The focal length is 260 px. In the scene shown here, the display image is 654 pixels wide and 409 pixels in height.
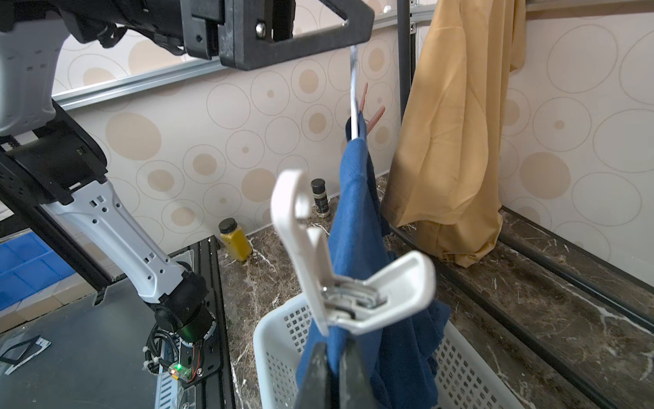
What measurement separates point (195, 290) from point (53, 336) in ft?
1.436

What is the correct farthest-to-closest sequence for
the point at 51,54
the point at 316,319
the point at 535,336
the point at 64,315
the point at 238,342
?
the point at 64,315 → the point at 238,342 → the point at 535,336 → the point at 51,54 → the point at 316,319

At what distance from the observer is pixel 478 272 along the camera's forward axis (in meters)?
0.533

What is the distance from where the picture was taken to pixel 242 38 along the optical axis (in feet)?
0.463

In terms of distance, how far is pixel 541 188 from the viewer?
1.942ft

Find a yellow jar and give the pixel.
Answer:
(236, 239)

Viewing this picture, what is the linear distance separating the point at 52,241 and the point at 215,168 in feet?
1.275

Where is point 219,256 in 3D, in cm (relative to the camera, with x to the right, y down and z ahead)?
(-29.8, 13.5, 73.8)

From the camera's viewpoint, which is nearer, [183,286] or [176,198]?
[183,286]

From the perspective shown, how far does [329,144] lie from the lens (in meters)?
0.842

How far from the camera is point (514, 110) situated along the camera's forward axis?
588mm

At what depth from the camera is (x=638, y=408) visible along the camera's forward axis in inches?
13.03

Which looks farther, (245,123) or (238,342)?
(245,123)

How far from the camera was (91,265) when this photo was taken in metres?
0.694

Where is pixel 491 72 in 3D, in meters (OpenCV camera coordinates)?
(0.230, -0.172, 0.359)

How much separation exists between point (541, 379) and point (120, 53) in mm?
928

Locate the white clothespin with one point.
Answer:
[400,288]

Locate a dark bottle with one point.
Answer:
(319, 197)

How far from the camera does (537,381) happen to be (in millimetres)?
375

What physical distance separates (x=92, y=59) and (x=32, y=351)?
612 mm
